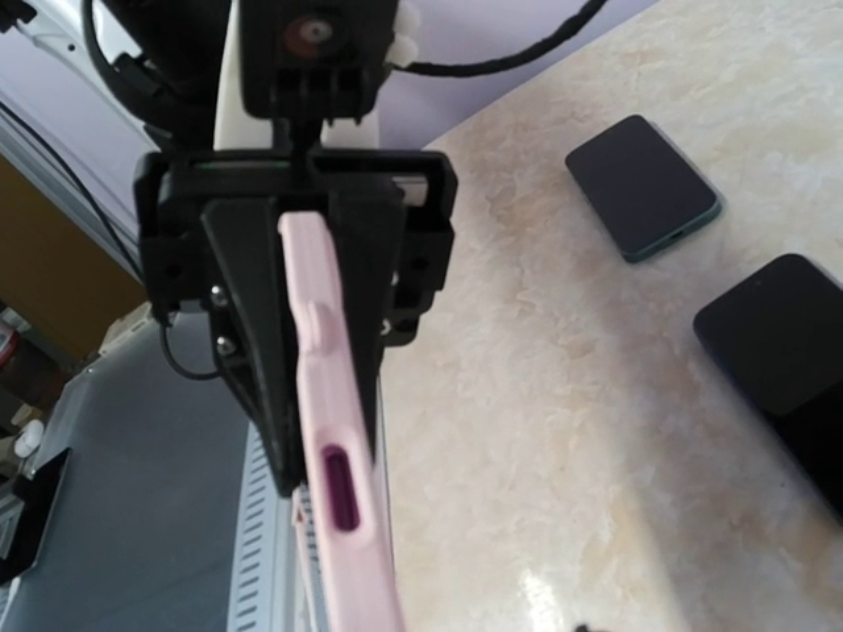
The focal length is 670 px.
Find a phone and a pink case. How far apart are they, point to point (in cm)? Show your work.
Phone: at (646, 191), depth: about 43.4 cm
Pink case: at (358, 578), depth: about 10.4 cm
Difference across the image: about 20.7 cm
Depth difference = 43.4 - 10.4 = 33.0 cm
Straight-line distance = sqrt(difference across the image^2 + depth difference^2) = sqrt(20.7^2 + 33.0^2) = 39.0 cm
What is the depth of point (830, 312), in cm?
29.4
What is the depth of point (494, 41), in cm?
68.4
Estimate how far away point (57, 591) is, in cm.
55.3
